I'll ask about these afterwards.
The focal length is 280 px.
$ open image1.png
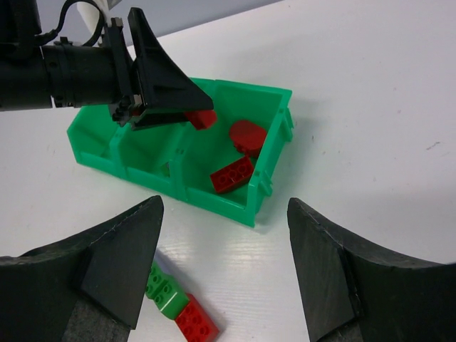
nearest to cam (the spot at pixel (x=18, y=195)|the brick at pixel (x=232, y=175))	The brick at pixel (x=232, y=175)
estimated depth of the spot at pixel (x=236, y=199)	39.4 cm
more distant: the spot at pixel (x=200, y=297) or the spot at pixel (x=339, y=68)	The spot at pixel (x=339, y=68)
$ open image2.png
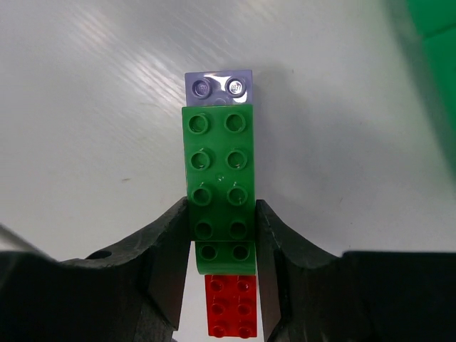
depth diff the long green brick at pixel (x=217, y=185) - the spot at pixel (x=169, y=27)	-2.9 cm
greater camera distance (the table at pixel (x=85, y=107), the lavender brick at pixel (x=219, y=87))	The table
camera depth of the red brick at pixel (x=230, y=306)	15.6 cm
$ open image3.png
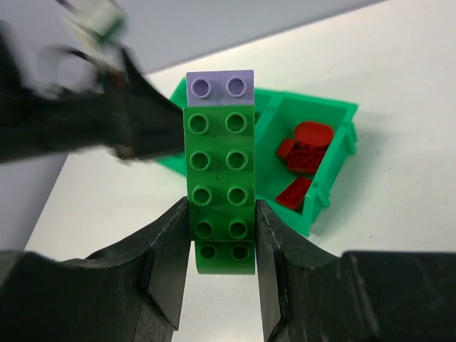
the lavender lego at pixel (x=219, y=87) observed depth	12.5 cm
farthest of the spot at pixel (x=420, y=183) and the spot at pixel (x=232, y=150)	The spot at pixel (x=420, y=183)
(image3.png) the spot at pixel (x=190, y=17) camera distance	63.1 cm
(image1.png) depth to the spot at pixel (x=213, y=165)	43.7 cm
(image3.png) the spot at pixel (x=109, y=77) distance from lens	24.7 cm
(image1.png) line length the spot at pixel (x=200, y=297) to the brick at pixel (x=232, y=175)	16.8 cm
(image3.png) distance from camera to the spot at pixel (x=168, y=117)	25.1 cm
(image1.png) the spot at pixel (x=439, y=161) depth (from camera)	33.6 cm
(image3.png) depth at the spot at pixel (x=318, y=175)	33.5 cm
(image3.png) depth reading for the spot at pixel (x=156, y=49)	73.6 cm
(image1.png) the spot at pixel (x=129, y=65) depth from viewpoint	26.5 cm
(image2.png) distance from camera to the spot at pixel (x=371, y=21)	14.5 cm
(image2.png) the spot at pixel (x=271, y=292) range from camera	7.3 cm
